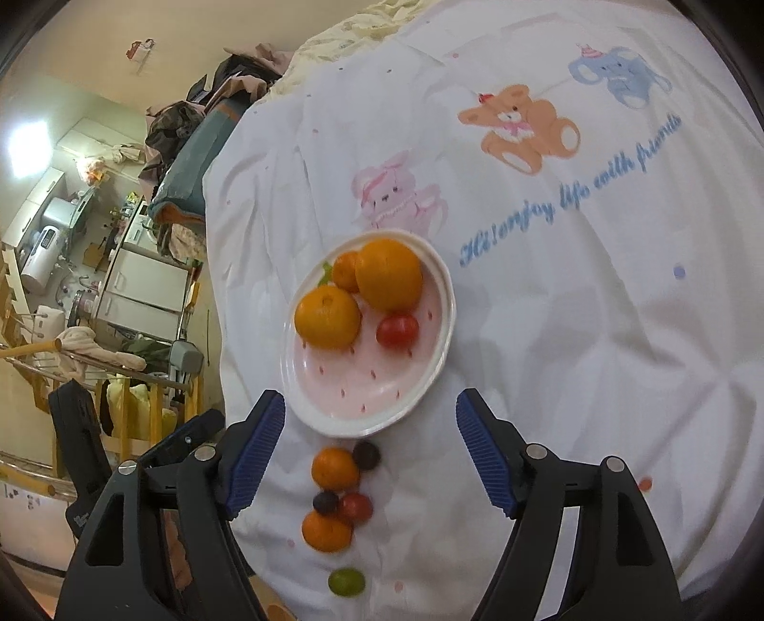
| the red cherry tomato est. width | 36 mm |
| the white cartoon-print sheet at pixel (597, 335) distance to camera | 151 mm |
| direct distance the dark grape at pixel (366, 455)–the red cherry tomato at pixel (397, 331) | 106 mm |
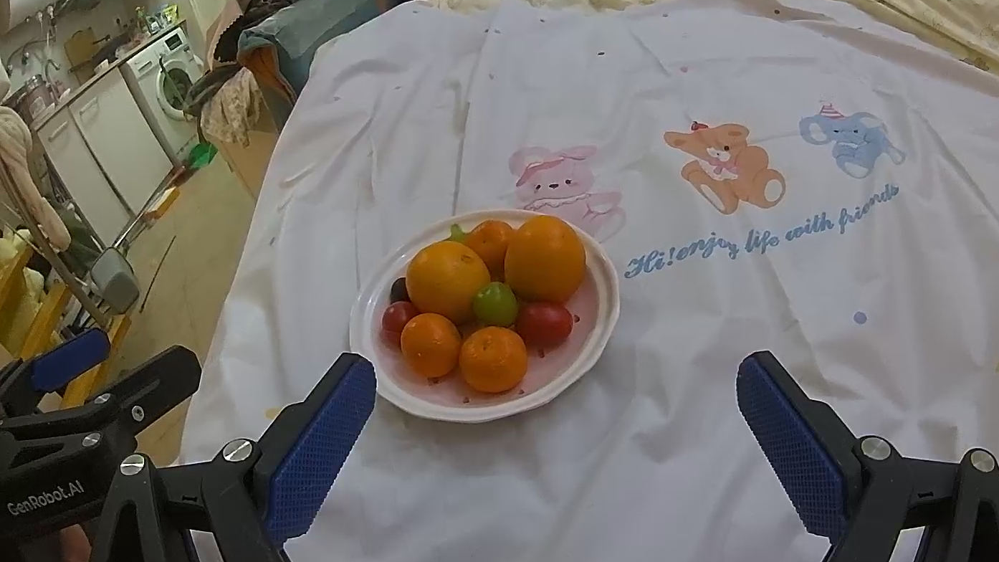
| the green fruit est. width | 31 mm |
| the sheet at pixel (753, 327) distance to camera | 273 mm |
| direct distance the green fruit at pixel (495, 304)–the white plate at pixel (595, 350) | 72 mm |
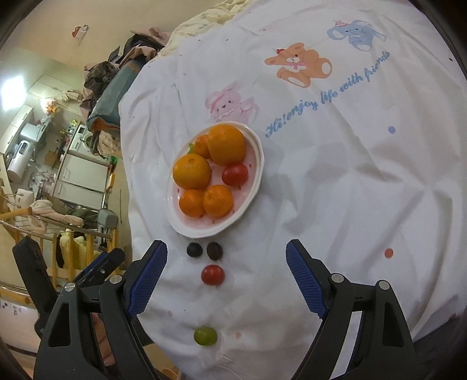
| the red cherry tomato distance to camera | 247 mm |
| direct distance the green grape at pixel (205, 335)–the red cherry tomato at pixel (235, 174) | 227 mm |
